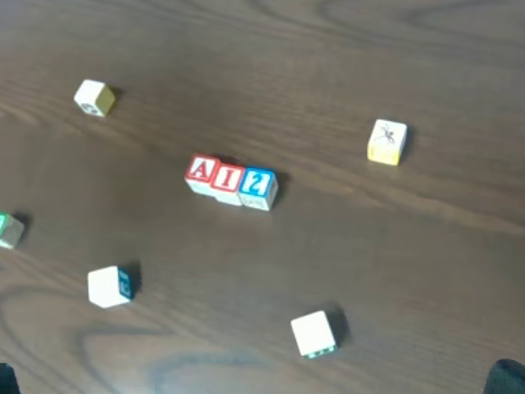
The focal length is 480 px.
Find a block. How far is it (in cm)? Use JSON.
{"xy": [388, 136], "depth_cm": 46.1}
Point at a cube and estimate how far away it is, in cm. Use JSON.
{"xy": [2, 227], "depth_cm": 52.0}
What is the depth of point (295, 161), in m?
0.507
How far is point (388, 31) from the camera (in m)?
0.550
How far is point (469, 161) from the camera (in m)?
0.465
